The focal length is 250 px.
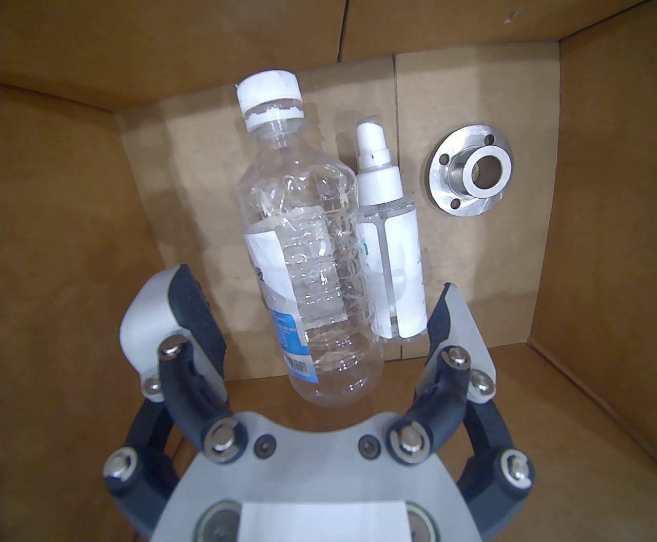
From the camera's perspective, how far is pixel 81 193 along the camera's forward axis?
0.12 metres

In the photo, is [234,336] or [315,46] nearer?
[315,46]

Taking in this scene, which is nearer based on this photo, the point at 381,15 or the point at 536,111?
the point at 381,15

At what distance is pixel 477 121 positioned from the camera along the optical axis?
0.15 meters

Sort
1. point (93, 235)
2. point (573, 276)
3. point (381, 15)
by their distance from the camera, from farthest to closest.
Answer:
point (573, 276), point (93, 235), point (381, 15)

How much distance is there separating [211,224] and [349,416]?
16.4cm

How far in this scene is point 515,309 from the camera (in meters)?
0.19

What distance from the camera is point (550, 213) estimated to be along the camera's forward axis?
168 millimetres

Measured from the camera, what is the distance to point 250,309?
194mm

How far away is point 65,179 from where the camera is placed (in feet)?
0.38

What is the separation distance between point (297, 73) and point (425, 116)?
82mm

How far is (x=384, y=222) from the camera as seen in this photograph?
0.14 meters

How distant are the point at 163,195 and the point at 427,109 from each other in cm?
18.1

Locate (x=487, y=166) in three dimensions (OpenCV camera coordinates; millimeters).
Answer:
(107, -68, 151)

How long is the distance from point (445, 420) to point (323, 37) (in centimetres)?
16.1

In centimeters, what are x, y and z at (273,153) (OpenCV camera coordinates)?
(-2.1, -5.6, 11.4)

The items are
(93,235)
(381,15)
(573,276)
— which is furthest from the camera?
(573,276)

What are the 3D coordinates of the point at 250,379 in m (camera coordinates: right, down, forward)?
(-0.062, 0.095, 0.219)

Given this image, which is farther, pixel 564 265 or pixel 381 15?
pixel 564 265

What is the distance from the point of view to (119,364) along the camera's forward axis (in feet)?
0.46

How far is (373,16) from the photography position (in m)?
0.10

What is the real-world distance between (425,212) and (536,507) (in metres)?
0.17

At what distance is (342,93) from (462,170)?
0.08m
